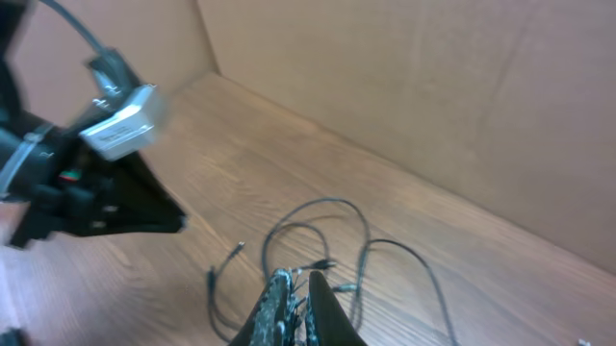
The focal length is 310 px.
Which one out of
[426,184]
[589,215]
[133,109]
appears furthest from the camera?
[426,184]

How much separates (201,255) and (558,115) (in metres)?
0.64

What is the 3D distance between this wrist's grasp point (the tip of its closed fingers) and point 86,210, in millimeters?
190

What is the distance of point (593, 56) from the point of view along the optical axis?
363 mm

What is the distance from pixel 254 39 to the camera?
0.81 m

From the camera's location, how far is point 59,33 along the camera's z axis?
741 millimetres

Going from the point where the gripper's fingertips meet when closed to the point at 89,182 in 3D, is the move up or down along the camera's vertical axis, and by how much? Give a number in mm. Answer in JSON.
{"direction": "up", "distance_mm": 28}

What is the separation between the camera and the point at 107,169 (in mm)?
218

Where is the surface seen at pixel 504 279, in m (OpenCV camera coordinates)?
(0.341, 0.184, 0.528)

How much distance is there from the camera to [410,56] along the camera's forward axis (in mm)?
529

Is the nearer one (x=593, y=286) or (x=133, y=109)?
(x=133, y=109)

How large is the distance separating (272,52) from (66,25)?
498 mm

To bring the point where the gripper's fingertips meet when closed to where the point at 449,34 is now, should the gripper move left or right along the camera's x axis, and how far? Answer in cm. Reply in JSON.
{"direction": "right", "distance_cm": 21.5}

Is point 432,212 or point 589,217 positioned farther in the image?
point 432,212

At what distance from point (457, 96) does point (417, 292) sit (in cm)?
33.8

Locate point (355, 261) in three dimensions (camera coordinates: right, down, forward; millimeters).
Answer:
(94, 169, 581)

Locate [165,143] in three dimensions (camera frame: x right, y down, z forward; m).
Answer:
(-0.393, -0.078, 0.873)

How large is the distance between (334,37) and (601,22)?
0.40 metres

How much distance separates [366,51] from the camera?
58.7 cm

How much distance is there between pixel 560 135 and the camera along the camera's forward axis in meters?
0.44

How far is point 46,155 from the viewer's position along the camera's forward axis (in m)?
0.20

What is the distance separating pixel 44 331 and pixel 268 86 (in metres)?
0.74

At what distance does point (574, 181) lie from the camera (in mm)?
466

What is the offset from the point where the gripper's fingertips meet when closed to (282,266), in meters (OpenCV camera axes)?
(-0.043, 0.147, 0.498)

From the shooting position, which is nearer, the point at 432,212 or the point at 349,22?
the point at 349,22

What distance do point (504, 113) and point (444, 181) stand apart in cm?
20.7

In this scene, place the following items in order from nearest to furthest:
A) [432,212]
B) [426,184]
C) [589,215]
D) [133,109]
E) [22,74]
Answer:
[133,109]
[589,215]
[432,212]
[426,184]
[22,74]
